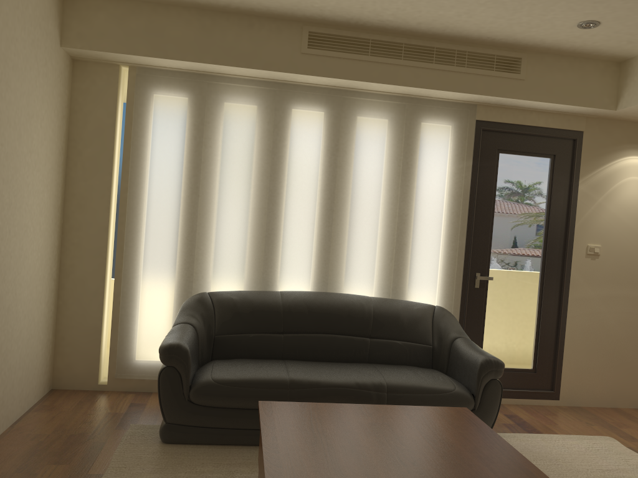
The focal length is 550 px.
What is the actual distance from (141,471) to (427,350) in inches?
88.2

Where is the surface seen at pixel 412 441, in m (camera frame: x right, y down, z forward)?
(0.44, 0.95, 2.59)

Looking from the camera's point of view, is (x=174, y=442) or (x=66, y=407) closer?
(x=174, y=442)

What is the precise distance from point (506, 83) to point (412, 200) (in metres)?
1.20

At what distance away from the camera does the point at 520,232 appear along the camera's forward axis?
4917 mm

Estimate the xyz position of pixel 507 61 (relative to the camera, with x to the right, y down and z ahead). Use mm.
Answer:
(1566, -1478, 4590)

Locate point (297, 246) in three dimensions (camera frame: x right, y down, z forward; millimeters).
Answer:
(-178, 59, 4574)

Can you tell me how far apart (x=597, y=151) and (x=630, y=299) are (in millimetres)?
1375

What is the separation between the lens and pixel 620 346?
5.03 meters

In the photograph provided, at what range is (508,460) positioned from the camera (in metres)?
2.45

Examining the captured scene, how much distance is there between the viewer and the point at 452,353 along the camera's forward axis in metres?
4.19

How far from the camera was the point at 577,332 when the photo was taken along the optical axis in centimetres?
496

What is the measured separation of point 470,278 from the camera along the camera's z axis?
483 centimetres

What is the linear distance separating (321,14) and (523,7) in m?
1.39

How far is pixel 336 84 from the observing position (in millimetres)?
4455

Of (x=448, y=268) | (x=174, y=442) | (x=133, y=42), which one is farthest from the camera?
(x=448, y=268)

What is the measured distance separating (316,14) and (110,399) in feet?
10.8

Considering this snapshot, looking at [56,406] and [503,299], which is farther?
[503,299]

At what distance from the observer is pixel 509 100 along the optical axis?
179 inches

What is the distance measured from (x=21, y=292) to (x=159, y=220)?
45.7 inches

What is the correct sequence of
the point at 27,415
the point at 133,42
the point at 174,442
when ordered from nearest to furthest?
the point at 174,442
the point at 27,415
the point at 133,42

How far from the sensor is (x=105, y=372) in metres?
4.92

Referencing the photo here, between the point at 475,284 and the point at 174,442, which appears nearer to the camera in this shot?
the point at 174,442
